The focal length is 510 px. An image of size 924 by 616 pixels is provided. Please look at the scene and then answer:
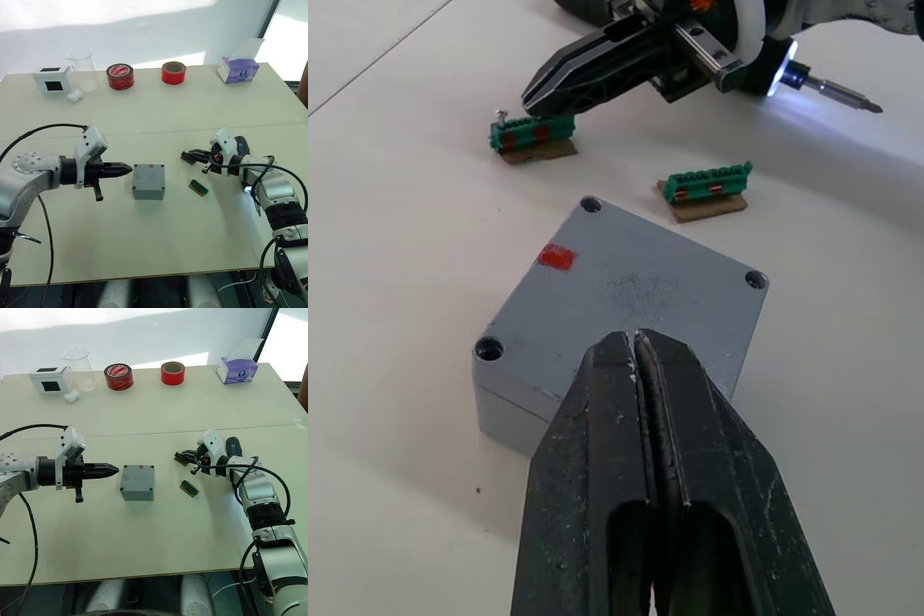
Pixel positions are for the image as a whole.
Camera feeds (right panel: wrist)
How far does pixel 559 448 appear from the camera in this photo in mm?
65

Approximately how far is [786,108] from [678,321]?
0.756 ft

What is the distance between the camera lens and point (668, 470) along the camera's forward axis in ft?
0.202

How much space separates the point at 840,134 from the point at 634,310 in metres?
0.243

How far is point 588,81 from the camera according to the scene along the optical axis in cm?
24.2

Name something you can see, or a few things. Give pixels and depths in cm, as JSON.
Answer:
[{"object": "lid", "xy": [647, 288], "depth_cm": 15.8}, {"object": "green screw strip", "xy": [533, 131], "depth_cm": 24.4}]

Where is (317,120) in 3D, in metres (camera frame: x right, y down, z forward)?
(-0.152, -0.096, 0.245)

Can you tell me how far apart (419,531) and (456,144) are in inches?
7.30

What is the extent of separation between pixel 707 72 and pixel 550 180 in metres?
0.089

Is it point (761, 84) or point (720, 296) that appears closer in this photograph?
point (720, 296)

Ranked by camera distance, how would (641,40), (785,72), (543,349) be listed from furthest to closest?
(785,72) → (641,40) → (543,349)

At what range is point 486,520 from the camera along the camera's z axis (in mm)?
156

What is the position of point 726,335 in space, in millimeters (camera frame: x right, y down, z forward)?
(33, 8, 154)

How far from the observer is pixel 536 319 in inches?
5.64

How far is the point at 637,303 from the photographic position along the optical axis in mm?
154

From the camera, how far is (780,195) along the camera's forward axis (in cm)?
28.0

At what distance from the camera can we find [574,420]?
0.227 feet

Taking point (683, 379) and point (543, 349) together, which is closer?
point (683, 379)
